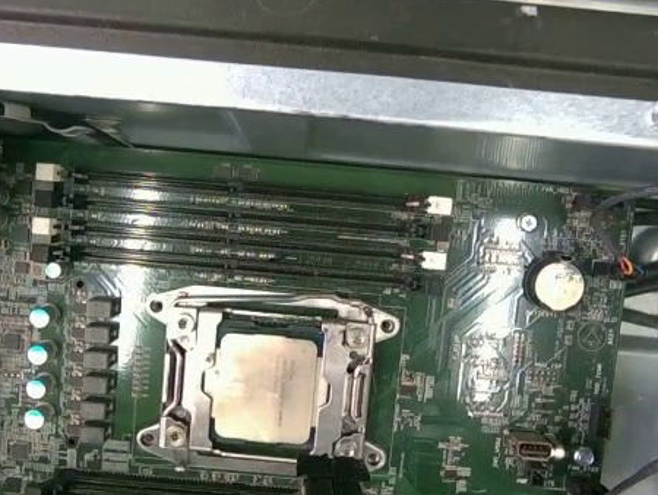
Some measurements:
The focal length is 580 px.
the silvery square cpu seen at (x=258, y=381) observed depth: 230 mm
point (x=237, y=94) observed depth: 85 mm
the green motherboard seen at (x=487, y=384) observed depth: 245 mm
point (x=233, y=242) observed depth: 234 mm
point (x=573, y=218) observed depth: 243 mm
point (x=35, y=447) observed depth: 235 mm
